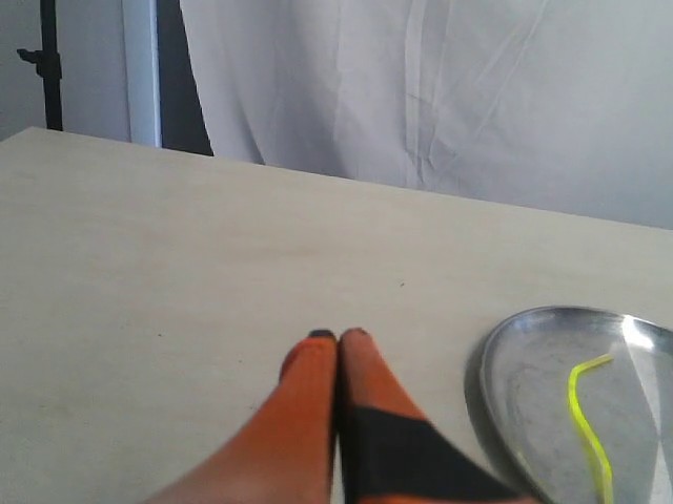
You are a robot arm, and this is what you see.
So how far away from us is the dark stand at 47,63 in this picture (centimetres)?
76.9 cm
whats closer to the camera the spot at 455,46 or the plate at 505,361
The plate at 505,361
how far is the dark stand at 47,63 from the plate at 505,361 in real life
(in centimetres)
75.0 cm
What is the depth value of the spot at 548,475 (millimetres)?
321 mm
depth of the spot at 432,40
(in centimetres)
71.0 cm
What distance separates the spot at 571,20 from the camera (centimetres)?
67.9 cm
